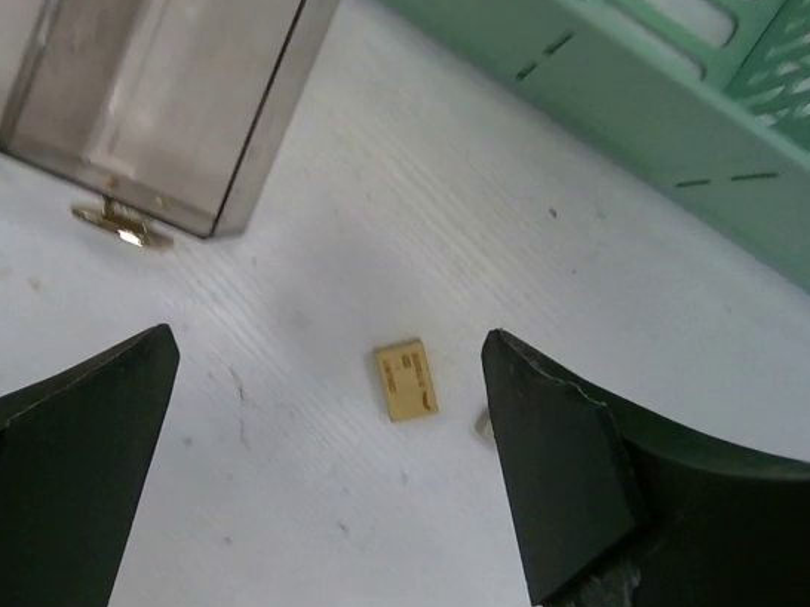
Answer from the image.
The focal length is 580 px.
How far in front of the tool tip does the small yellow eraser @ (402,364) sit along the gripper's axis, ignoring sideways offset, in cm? 4.9 centimeters
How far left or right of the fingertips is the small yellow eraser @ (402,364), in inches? 1.1 inches right
